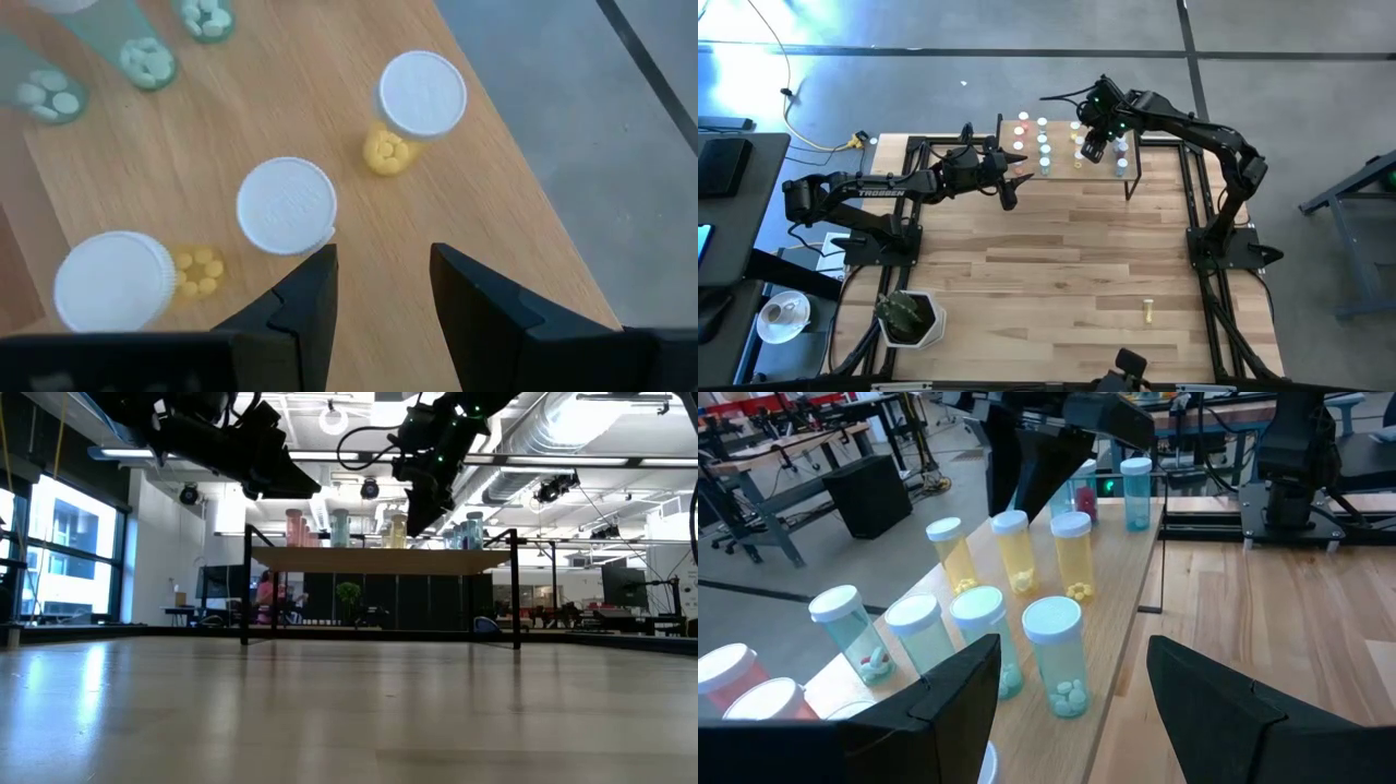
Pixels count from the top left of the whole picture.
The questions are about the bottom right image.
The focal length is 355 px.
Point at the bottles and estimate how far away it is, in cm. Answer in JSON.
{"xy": [1054, 654], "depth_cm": 15.3}
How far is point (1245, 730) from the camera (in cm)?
6.4
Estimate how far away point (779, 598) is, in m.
2.40
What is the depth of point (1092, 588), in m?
0.26
